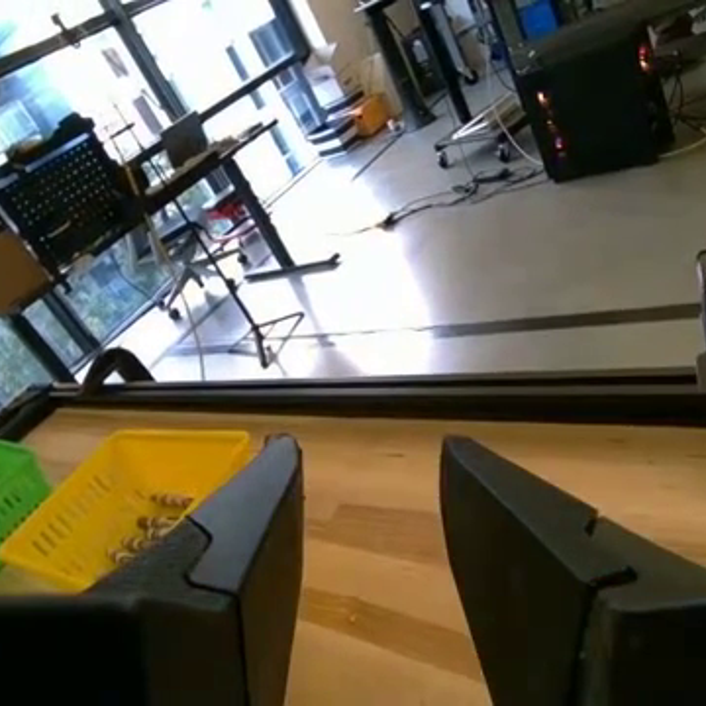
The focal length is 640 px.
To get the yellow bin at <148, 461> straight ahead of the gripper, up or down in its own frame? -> You'd move down.
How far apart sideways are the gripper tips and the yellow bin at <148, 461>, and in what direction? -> Approximately 13.4 centimetres left.
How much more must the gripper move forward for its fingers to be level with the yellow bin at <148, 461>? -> Around 29.8 centimetres to go.
